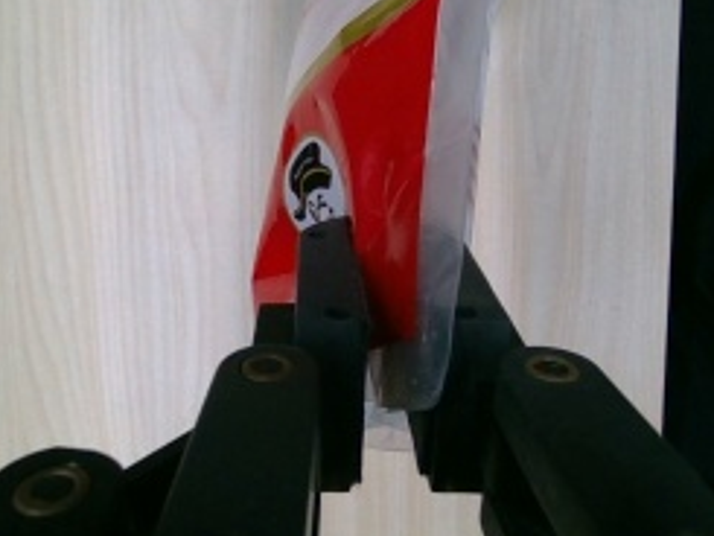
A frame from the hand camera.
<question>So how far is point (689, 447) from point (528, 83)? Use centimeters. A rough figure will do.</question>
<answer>roughly 26cm</answer>
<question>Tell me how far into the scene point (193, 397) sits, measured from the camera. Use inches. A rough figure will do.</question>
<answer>roughly 15in</answer>
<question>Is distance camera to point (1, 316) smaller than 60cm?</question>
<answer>yes</answer>
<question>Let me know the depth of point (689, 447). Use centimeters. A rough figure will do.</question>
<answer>roughly 41cm</answer>
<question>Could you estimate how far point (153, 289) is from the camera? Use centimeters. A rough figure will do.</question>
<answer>roughly 37cm</answer>
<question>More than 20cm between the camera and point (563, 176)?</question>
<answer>yes</answer>
